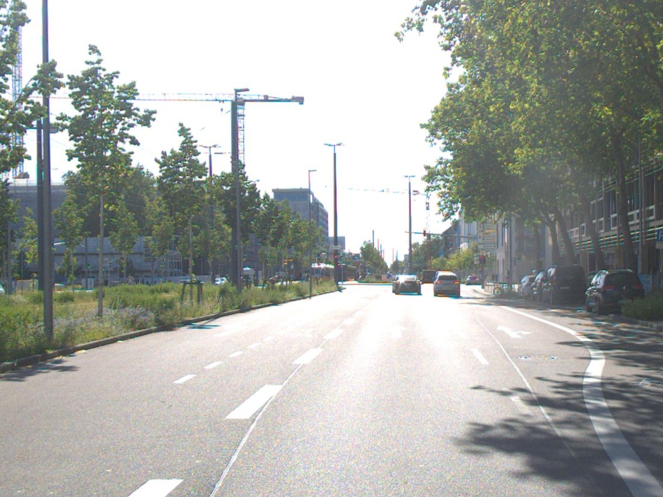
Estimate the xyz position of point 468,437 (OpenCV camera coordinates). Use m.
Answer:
(1.27, 1.69, 8.68)

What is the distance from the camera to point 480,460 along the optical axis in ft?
25.0

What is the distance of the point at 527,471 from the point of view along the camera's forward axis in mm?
7132

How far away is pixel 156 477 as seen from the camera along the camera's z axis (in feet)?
23.4

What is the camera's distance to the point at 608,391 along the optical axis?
12.0 metres

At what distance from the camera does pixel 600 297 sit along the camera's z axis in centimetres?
3377

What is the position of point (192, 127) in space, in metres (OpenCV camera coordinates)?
(-4.75, -3.94, 32.69)

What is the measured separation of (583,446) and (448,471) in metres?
1.70

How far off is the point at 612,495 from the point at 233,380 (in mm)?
7917

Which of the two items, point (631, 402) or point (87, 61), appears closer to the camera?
point (631, 402)

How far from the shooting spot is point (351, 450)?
8.06m

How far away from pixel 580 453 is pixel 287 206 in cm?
5618

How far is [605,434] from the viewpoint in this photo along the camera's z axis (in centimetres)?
887

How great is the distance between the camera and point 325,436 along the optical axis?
8837 mm

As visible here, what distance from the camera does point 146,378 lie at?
13.8 metres

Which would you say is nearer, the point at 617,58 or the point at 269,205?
the point at 617,58

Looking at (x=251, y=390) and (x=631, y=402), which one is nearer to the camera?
(x=631, y=402)

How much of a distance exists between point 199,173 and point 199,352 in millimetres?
15050

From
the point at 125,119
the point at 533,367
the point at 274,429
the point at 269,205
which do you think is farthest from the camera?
the point at 269,205

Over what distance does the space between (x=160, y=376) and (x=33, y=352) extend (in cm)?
354

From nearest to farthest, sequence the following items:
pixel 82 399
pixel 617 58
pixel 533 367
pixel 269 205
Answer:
1. pixel 82 399
2. pixel 533 367
3. pixel 617 58
4. pixel 269 205

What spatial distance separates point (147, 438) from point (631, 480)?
14.7 feet

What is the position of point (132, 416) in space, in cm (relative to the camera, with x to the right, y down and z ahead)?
(-214, 172, 1025)
